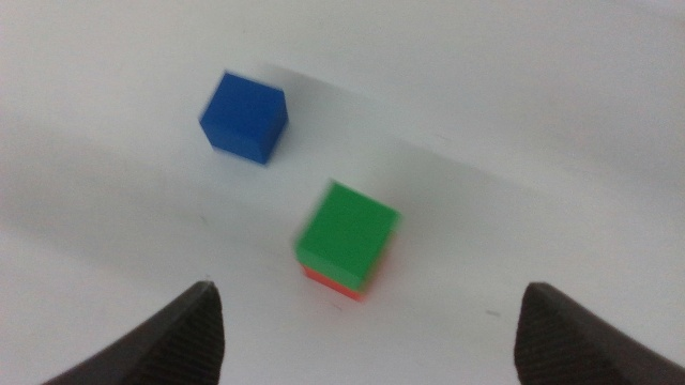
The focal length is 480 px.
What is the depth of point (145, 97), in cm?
42.0
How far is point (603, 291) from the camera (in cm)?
38.7
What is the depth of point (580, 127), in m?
0.439
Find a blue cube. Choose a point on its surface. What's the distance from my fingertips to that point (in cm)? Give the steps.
Where the fingertips would meet: pixel (365, 325), depth: about 11.9 cm
Blue cube: pixel (243, 121), depth: about 36.5 cm
Forward = object depth - fingertip depth = 36.5 - 11.9 = 24.6 cm
Right of the fingertips: about -7.7 cm
Down from the fingertips: about -8.8 cm
Total distance = sqrt(forward^2 + right^2 + down^2) = sqrt(24.6^2 + (-7.7)^2 + (-8.8)^2) = 27.2 cm
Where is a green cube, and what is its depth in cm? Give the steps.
Position in the image: (348, 231)
Edges: (309, 222), (379, 257)
Span in the image = sqrt((379 - 309)^2 + (257 - 222)^2) = 78 px
Physical span: about 4.6 cm
Depth = focal length * physical span / span in the image = 480 * 4.6 / 78 = 28.3 cm
